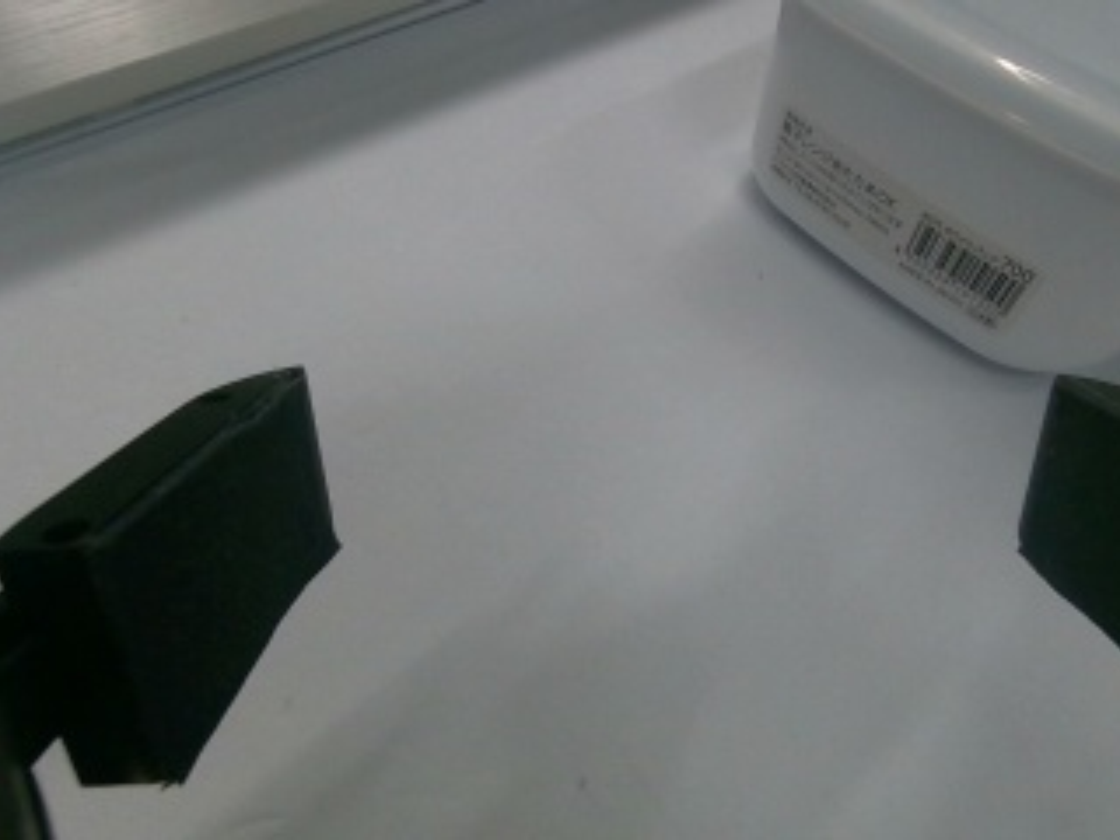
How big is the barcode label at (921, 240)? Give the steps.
Real size ~ 6.7 cm
Endpoints: (777, 145), (1016, 303)
Size in the image = sqrt((1016 - 777)**2 + (303 - 145)**2) = 287 px
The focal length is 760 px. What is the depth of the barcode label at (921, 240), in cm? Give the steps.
Depth = focal length * real size / size in the image = 760 * 6.7 / 287 = 17.7 cm
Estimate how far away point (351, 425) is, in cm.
15.5
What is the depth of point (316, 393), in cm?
15.9
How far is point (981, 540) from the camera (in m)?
0.151
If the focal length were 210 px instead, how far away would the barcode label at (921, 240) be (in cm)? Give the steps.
Depth = focal length * real size / size in the image = 210 * 6.7 / 287 = 4.9 cm
